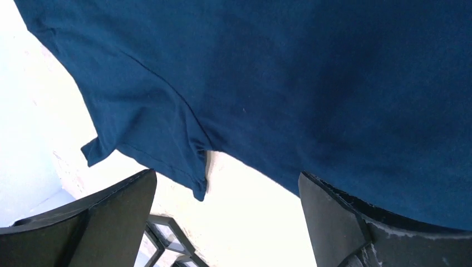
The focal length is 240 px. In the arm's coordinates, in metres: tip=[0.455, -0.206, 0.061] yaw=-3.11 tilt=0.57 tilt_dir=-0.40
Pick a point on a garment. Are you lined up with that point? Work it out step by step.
Garment: at (316, 86)
Spot straight below the gripper: (258, 138)
Offset right in the image ≈ 0.034 m
Offset up in the image ≈ 0.049 m
Image right, in the arm's axes = (cos(yaw), sin(yaw)) = (cos(-3.11), sin(-3.11)) = (-1.000, -0.032)
Image up, in the arm's axes = (-sin(yaw), cos(yaw)) = (0.032, -1.000)
Move = offset right · image right + offset up · image up = 0.034 · (-1.000, -0.032) + 0.049 · (0.032, -1.000) = (-0.032, -0.050) m
Goal = tip + move = (0.455, -0.206) + (-0.032, -0.050) = (0.423, -0.256) m
Length of the move = √((-0.032)² + (-0.050)²) = 0.059 m
Lined up (within 0.02 m)? 0.059 ≥ 0.02, so no
